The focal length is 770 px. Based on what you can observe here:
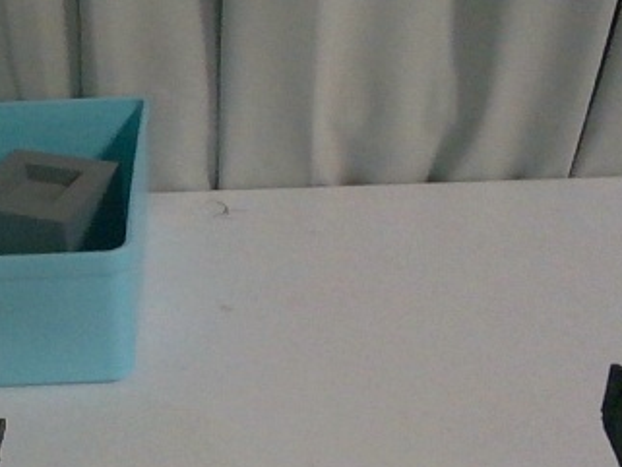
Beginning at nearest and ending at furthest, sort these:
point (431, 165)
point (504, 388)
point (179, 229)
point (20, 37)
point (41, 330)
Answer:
1. point (41, 330)
2. point (504, 388)
3. point (20, 37)
4. point (179, 229)
5. point (431, 165)

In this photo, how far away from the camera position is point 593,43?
65.9 centimetres

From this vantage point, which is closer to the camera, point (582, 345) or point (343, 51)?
point (582, 345)

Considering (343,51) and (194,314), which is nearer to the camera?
(194,314)

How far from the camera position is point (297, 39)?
2.058ft

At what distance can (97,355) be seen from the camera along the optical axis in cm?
46.5

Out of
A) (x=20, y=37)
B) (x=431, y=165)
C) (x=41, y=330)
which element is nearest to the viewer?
(x=41, y=330)

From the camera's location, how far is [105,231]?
53.8 centimetres

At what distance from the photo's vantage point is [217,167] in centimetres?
70.2

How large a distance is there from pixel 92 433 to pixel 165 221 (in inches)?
9.69

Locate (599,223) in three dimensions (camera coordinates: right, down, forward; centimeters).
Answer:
(23.9, -0.8, 68.7)

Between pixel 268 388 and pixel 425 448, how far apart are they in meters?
0.101

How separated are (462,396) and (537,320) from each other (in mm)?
105

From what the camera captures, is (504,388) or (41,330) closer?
(41,330)

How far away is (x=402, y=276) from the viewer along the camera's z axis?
60.4 centimetres

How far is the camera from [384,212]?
68.8 centimetres

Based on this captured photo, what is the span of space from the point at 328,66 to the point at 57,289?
323 millimetres

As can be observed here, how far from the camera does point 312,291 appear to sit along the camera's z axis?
0.579m

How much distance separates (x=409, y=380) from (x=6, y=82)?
39.5cm

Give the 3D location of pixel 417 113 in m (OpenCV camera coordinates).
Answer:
(0.091, -0.106, 0.698)

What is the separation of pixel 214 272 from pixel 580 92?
0.349 m

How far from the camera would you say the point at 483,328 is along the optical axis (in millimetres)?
557

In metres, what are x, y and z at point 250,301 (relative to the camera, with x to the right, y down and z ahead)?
(-0.045, 0.049, 0.565)
